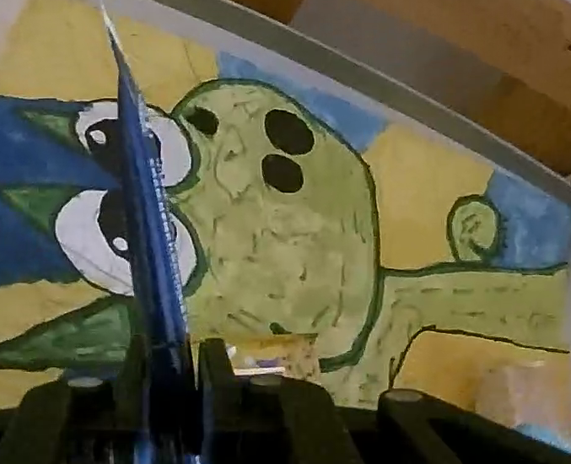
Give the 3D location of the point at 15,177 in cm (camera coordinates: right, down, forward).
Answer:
(-10.2, -2.0, 22.1)

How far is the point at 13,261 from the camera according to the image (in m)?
0.206

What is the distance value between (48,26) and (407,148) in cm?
18.3

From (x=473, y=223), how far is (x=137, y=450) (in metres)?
0.257

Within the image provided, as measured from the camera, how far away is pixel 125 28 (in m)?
0.271

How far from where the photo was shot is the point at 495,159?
1.076 ft

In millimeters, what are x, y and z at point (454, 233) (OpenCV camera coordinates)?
(85, 1, 309)

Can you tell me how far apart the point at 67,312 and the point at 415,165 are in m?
0.185

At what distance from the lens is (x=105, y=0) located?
0.269 m

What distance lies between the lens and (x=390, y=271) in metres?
0.282

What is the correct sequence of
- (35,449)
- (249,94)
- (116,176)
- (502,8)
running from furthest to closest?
1. (502,8)
2. (249,94)
3. (116,176)
4. (35,449)

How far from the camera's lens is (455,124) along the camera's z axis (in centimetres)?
31.7

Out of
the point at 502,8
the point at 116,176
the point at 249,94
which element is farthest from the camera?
the point at 502,8

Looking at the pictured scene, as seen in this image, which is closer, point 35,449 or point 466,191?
point 35,449

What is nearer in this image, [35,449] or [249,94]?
[35,449]

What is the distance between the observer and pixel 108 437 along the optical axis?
0.300ft

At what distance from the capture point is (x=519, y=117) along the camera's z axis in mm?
372

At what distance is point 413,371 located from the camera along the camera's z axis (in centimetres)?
26.0

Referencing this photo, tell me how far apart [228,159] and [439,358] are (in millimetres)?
129

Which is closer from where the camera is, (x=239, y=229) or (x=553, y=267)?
(x=239, y=229)

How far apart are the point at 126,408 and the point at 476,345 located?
221 mm

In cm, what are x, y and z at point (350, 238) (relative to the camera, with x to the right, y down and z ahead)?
(2.9, 0.3, 28.0)

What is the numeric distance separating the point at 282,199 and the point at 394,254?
0.058 meters
